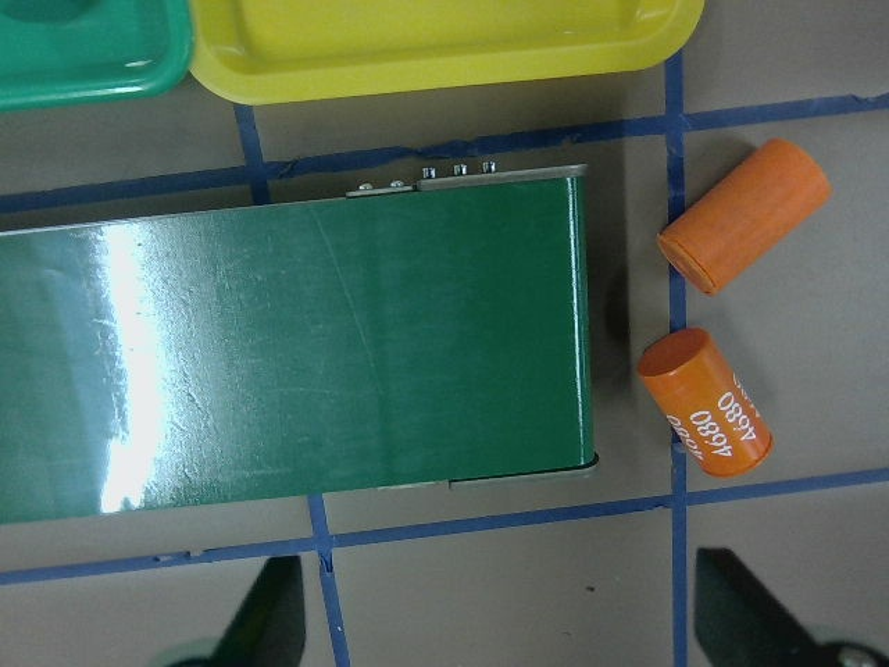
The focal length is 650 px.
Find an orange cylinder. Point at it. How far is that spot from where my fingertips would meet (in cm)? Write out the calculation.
Where the fingertips would meet: at (494, 566), depth ≈ 16.0 cm
Orange cylinder: at (684, 368), depth ≈ 35.9 cm
Ahead = object depth - fingertip depth = 35.9 - 16.0 = 19.9 cm
Right of the fingertips ≈ 12.0 cm
Down from the fingertips ≈ -3.8 cm
Straight-line distance = √(ahead² + right² + down²) = √(19.9² + 12.0² + (-3.8)²) = 23.5 cm
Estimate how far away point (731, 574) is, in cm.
13.0
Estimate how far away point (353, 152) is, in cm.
36.1
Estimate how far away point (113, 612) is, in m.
0.438
